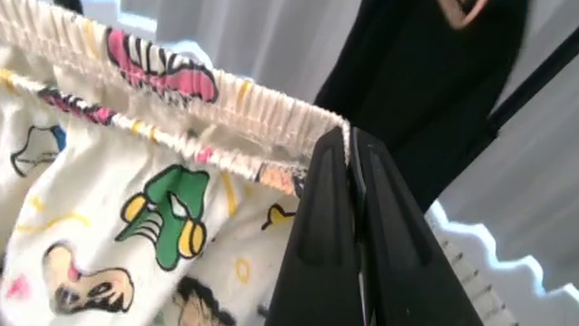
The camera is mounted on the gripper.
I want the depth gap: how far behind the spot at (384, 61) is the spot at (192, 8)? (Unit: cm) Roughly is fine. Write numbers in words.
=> Eighty-seven centimetres
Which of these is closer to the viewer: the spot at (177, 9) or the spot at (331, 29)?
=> The spot at (331, 29)
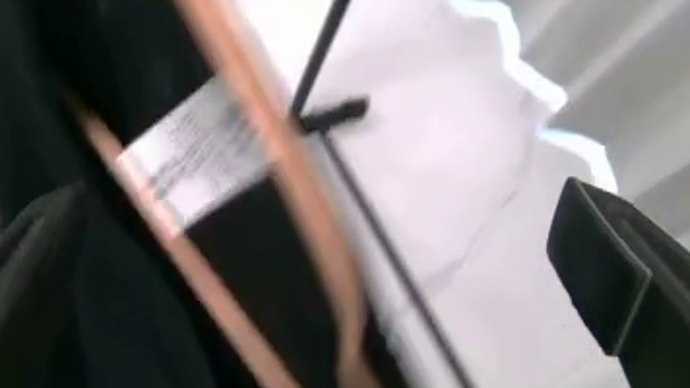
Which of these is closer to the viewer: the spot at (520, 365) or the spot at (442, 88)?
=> The spot at (520, 365)
